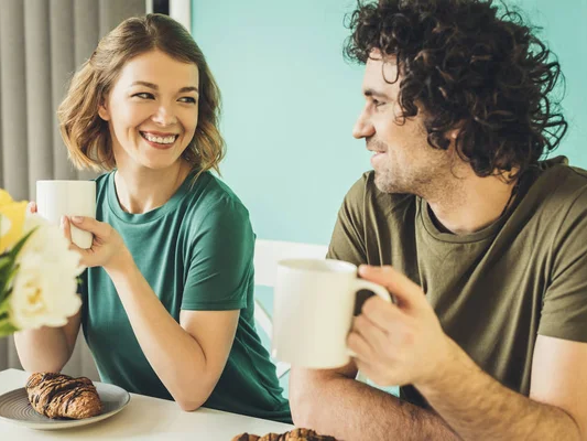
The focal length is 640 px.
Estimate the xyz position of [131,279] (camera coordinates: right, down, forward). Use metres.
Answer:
(-0.31, 0.11, 1.24)

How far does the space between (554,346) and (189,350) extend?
0.67m

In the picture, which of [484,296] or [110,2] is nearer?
[484,296]

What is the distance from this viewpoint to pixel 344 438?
1.06 metres

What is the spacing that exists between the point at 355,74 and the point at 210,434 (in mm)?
1753

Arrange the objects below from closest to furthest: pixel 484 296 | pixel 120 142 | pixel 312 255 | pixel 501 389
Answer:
pixel 501 389 → pixel 484 296 → pixel 120 142 → pixel 312 255

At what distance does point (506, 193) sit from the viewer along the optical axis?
1.19 meters

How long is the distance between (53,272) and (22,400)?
2.14 ft

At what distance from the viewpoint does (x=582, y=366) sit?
1.00 m

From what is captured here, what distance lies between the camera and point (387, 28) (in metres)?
1.20

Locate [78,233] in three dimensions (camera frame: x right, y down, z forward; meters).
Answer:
(-0.38, 0.02, 1.13)

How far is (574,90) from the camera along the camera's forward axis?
2151mm

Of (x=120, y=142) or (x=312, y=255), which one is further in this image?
(x=312, y=255)

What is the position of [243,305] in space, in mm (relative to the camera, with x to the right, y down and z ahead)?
(-108, 185, 1398)

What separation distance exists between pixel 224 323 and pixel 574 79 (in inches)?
59.0

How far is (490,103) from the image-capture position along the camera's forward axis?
1187 millimetres

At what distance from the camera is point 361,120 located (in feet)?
4.05

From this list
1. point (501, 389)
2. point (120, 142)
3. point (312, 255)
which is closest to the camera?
point (501, 389)

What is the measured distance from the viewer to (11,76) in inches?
87.1

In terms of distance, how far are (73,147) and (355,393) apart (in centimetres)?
101

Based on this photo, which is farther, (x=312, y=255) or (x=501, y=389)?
(x=312, y=255)

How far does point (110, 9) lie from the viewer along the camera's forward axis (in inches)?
97.0

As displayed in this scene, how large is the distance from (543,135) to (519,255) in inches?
11.0
